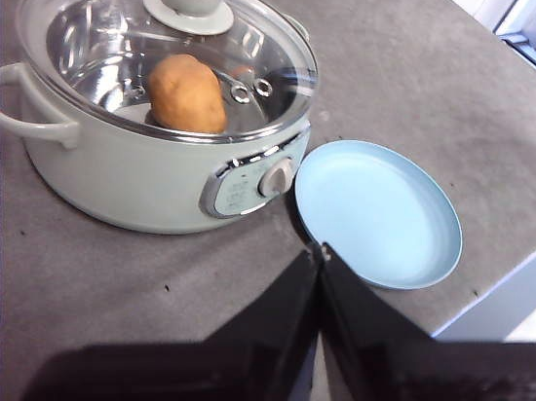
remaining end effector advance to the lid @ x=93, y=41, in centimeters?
29.9 cm
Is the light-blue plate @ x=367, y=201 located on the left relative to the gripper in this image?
no
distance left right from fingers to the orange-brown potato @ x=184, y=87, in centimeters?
11.4 cm to the left
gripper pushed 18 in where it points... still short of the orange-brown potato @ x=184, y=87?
no
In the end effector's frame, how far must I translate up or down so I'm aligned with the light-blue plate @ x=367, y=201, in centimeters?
14.1 cm down
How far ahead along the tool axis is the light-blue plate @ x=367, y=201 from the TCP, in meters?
0.343 m
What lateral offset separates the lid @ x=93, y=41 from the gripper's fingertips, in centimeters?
20.2 cm to the left
